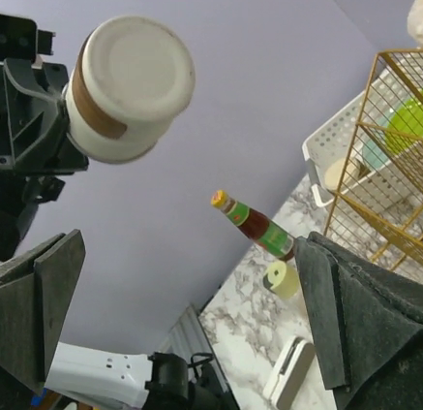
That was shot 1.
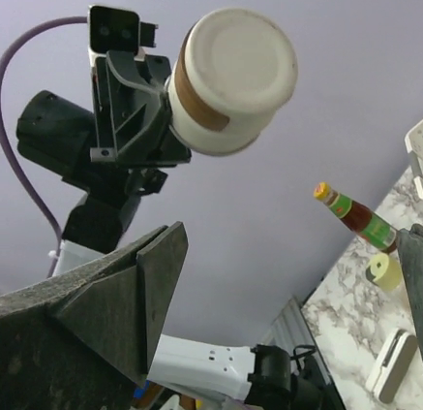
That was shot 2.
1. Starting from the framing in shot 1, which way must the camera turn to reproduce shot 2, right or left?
left
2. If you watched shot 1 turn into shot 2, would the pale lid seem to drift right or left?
right
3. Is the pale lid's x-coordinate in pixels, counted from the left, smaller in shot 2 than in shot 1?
no
